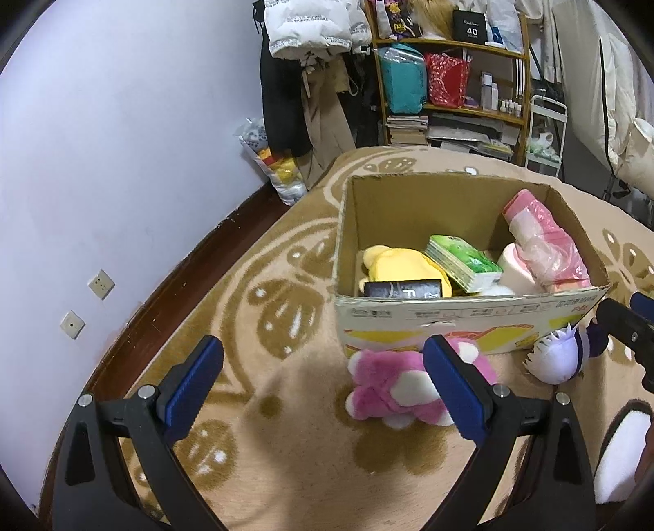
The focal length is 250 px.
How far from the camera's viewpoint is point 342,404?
0.650ft

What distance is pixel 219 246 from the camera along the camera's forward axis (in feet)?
3.706

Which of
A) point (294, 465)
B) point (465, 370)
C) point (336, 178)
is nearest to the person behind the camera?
point (465, 370)

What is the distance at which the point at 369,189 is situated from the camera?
0.243 metres

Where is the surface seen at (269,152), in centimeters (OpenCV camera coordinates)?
(-24.1, -51.0, 103.4)

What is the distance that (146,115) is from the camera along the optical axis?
2.070ft

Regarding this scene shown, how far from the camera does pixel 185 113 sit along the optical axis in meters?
0.764

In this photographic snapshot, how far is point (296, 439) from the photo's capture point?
179mm

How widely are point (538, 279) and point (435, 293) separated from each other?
12.1 cm

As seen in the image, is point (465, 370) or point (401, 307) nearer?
point (465, 370)

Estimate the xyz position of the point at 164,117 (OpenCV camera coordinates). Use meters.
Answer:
(-0.608, -0.572, 0.693)

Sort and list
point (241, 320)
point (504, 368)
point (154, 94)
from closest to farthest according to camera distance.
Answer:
point (504, 368) < point (241, 320) < point (154, 94)

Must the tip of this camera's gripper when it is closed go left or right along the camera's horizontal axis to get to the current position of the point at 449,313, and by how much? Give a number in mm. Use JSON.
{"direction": "right", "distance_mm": 78}

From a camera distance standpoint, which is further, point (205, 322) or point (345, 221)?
point (205, 322)

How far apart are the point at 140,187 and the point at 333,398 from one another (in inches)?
37.57

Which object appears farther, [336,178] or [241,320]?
[336,178]

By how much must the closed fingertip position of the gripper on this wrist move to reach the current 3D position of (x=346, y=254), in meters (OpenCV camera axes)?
(0.019, -0.044, 0.070)

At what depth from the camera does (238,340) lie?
270mm

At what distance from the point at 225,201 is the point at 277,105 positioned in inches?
19.89

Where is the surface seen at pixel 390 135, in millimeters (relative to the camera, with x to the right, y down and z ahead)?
(314, -614, 1042)

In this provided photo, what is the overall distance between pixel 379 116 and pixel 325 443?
4.109 feet

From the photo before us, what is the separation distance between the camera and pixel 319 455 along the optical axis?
16.6 centimetres

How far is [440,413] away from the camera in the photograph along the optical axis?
0.159m

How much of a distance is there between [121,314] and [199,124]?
0.839 meters

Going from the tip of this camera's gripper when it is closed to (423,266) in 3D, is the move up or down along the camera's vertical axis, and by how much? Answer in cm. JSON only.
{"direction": "up", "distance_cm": 3.5}

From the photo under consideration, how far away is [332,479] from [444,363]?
155 mm

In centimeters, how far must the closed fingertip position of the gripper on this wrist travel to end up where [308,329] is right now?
14.0
